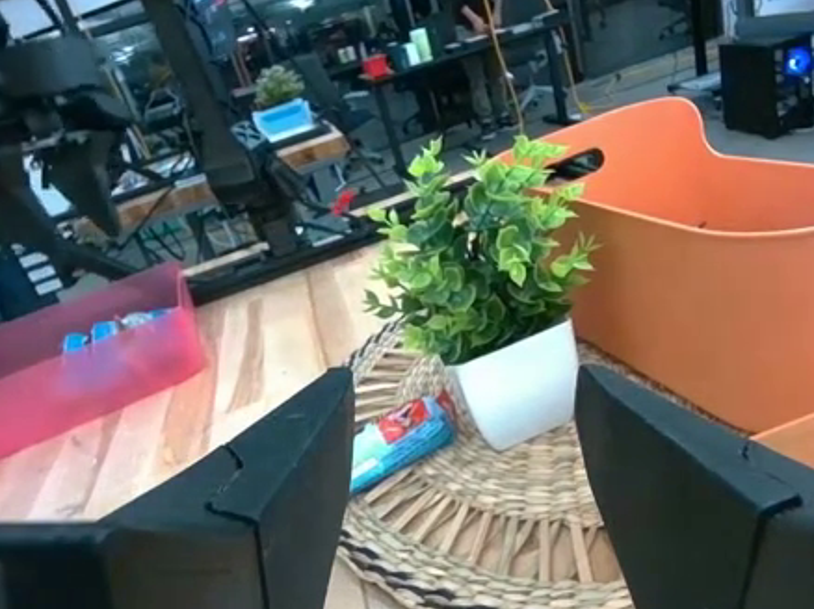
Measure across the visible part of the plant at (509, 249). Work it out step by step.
Real span ≈ 11.2 cm
Edges: (381, 256), (594, 246)
Apparent span = √((594 − 381)² + (256 − 246)²) = 213 px
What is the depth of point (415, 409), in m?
0.36
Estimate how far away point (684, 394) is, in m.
0.32
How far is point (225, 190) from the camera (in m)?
0.70
